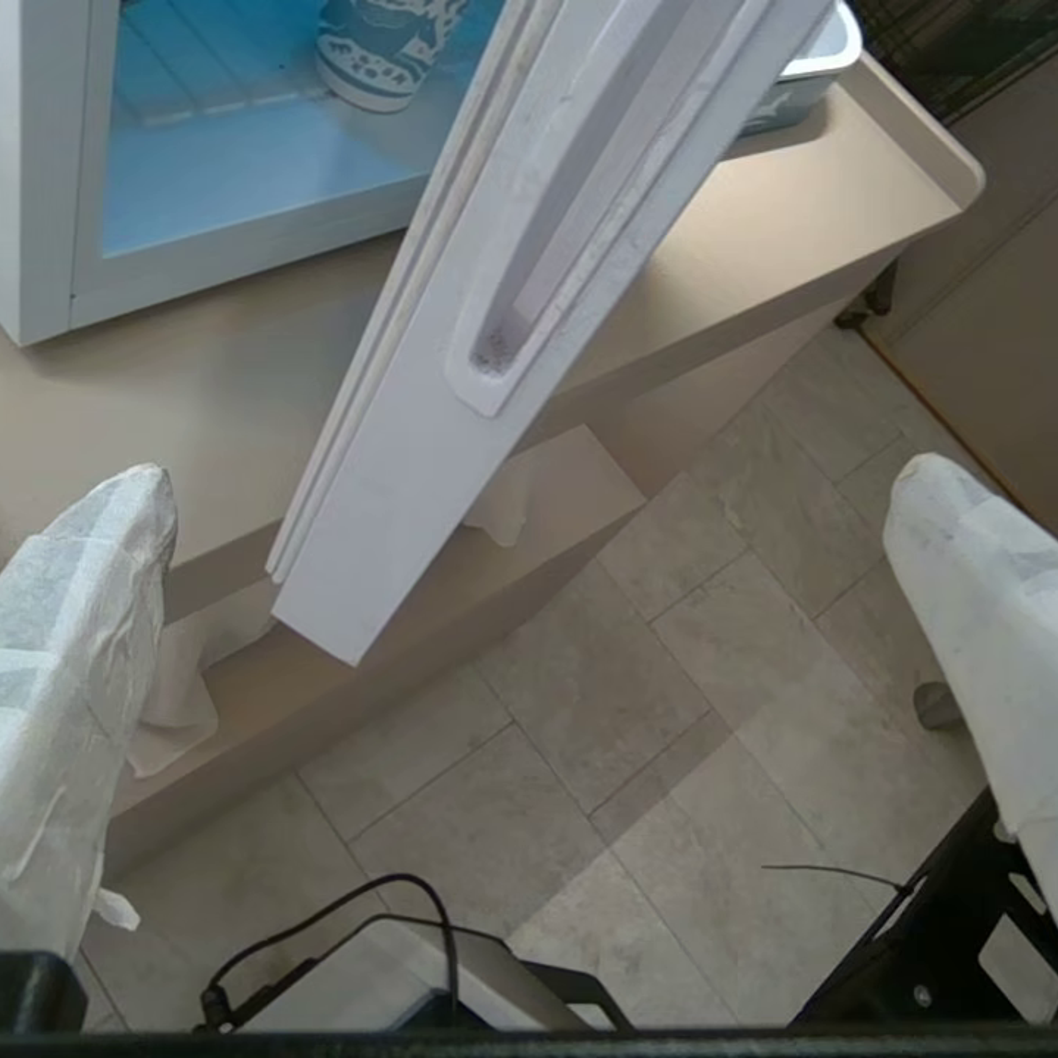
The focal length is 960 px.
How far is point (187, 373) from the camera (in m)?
0.438
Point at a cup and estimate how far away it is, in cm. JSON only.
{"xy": [393, 60], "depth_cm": 45.3}
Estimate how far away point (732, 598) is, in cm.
179.9
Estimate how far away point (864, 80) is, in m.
0.830
